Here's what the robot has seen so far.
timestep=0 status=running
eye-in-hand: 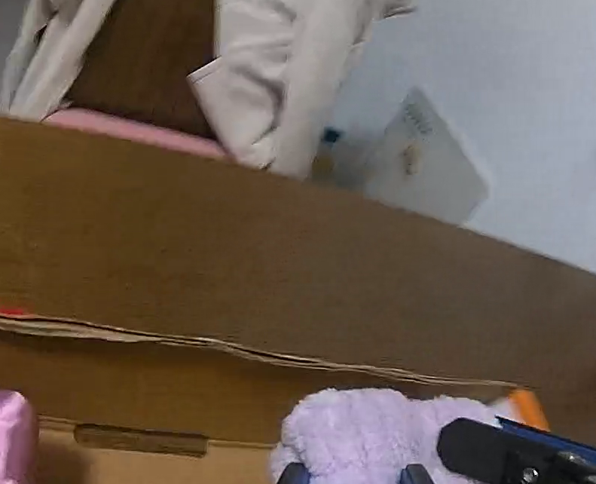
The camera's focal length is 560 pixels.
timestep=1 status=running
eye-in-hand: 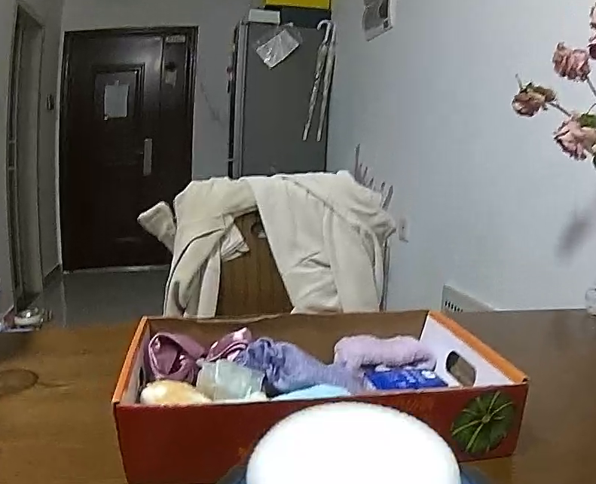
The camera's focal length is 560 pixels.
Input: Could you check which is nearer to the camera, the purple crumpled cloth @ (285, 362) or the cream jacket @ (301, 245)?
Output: the purple crumpled cloth
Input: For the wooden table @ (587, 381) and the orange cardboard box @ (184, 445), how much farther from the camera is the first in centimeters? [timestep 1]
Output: approximately 21.6 centimeters
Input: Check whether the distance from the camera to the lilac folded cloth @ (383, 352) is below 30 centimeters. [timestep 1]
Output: no
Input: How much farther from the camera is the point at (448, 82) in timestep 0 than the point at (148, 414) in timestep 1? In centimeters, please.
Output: 88.4 centimeters
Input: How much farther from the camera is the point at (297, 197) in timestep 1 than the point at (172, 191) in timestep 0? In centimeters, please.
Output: 100.0 centimeters
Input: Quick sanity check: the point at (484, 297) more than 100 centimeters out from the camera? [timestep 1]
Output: yes
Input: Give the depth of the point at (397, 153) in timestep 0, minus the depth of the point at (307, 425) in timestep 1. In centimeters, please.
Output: 123.4 centimeters
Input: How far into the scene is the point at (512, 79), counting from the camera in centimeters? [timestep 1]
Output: approximately 141.0 centimeters
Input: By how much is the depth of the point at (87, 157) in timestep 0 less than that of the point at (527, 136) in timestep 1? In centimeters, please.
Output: 100.7 centimeters
